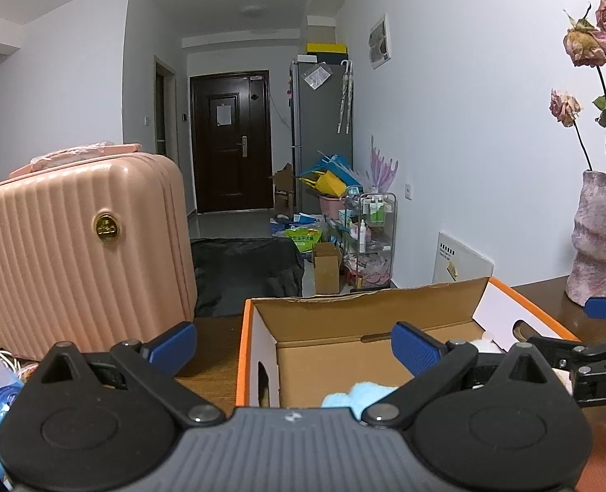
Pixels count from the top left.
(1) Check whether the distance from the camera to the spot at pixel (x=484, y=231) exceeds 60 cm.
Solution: yes
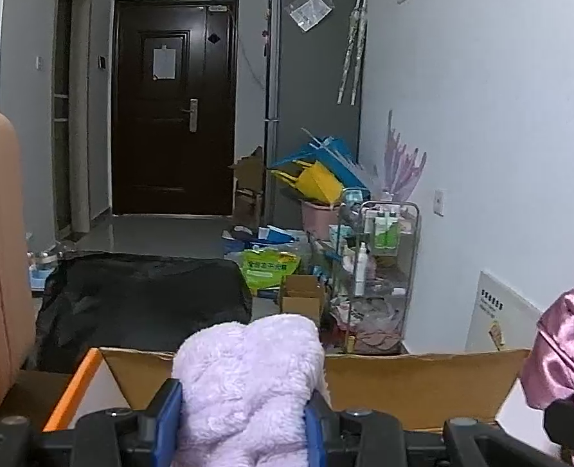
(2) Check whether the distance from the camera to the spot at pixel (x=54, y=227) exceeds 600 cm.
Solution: no
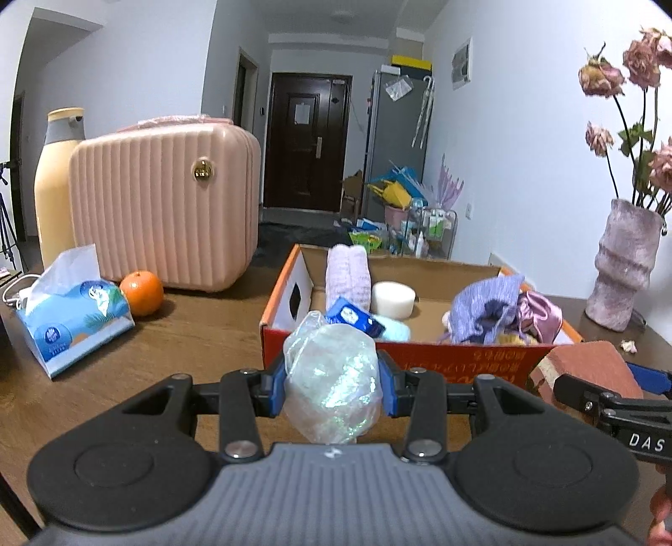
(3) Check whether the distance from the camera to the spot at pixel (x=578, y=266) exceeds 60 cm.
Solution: yes
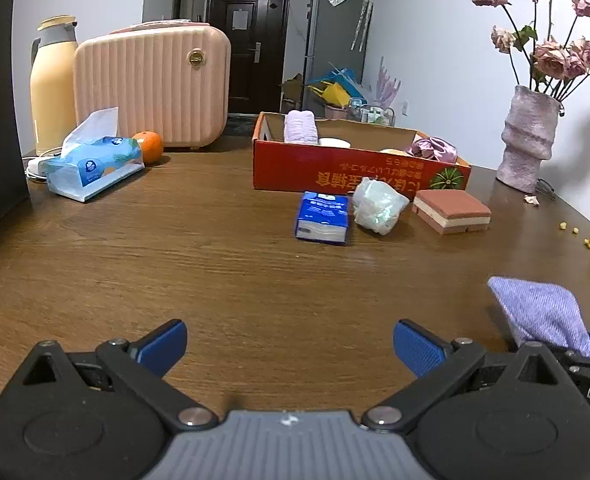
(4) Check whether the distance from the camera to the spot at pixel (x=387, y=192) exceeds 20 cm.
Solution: yes
